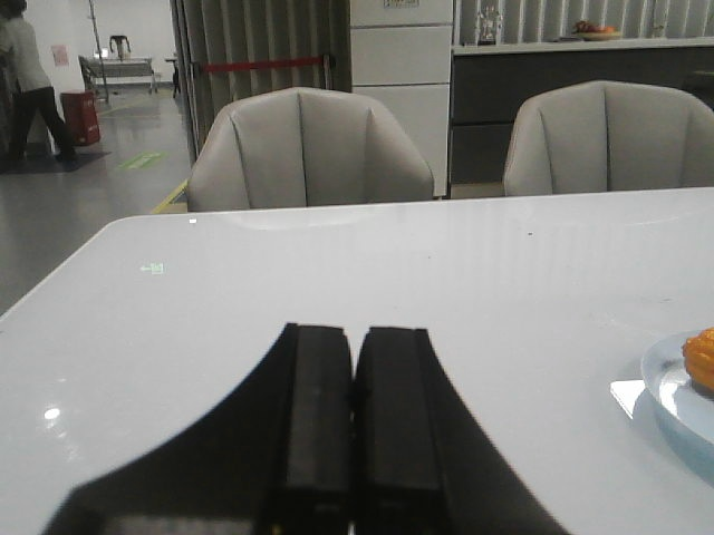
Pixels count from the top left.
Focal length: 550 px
### Relative to the camera, is pixel (x=132, y=293) nearer than pixel (x=340, y=334)?
No

### Relative to the camera, is pixel (x=480, y=242) nearer than pixel (x=358, y=213)?
Yes

### Relative to the camera, is pixel (x=544, y=301) nearer than pixel (x=693, y=348)?
No

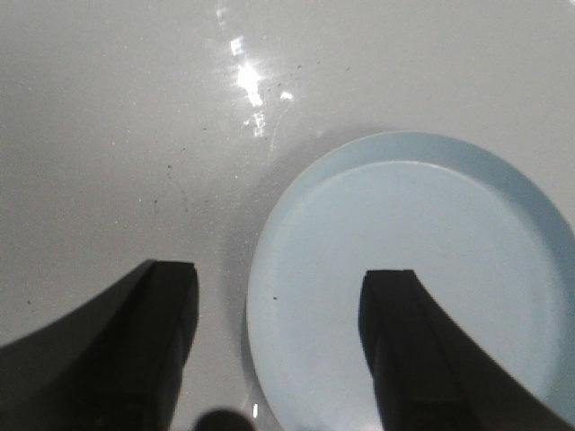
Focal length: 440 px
### Relative to the camera, is pixel (x=187, y=45) nearer than pixel (x=214, y=379)?
No

### Relative to the camera, is pixel (x=519, y=21) nearer than pixel (x=109, y=227)?
No

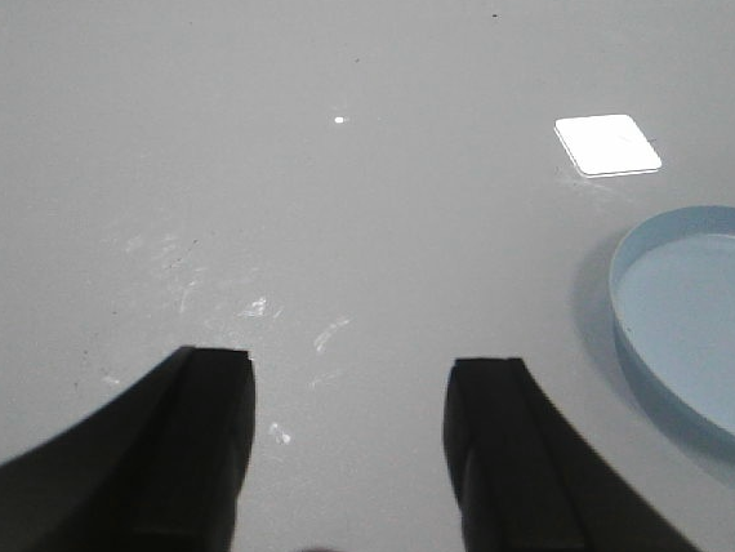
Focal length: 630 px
### Relative to the camera, is pixel (x=199, y=387) nearer than pixel (x=555, y=289)?
Yes

### Relative to the camera, is pixel (x=123, y=513) nearer than pixel (x=250, y=308)?
Yes

